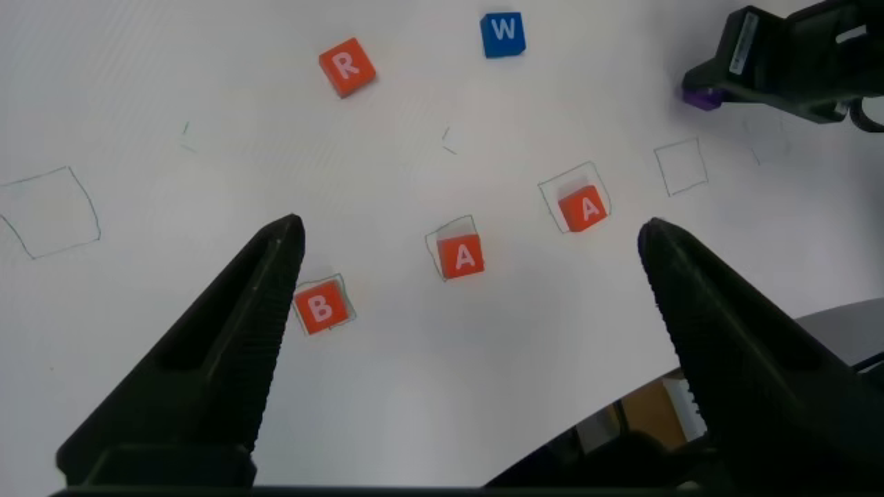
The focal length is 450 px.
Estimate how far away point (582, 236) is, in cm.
38.6
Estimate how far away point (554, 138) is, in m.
0.38
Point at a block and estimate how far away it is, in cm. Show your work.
Location: (346, 62)
Opposite edges: (335, 47), (360, 87)
Span in the image = √((360 - 335)² + (87 - 47)²) = 47 px
Physical span ≈ 3.2 cm
Depth = focal length · physical span / span in the image = 450 · 3.2 / 47 = 30.6 cm
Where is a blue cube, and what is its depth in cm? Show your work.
Location: (502, 22)
Opposite edges: (482, 37), (524, 31)
Span in the image = √((524 - 482)² + (37 - 31)²) = 42 px
Physical span ≈ 3.5 cm
Depth = focal length · physical span / span in the image = 450 · 3.5 / 42 = 37.5 cm
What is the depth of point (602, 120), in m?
0.39
